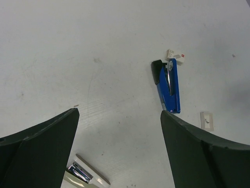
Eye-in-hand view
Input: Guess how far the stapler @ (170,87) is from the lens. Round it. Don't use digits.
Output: Forty-one centimetres
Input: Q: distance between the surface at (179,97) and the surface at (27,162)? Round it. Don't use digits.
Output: Forty-two centimetres
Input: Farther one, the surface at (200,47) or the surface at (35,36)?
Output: The surface at (200,47)
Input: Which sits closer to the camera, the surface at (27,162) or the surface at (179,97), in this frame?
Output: The surface at (27,162)
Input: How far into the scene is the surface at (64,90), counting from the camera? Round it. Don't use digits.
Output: Thirty-seven centimetres
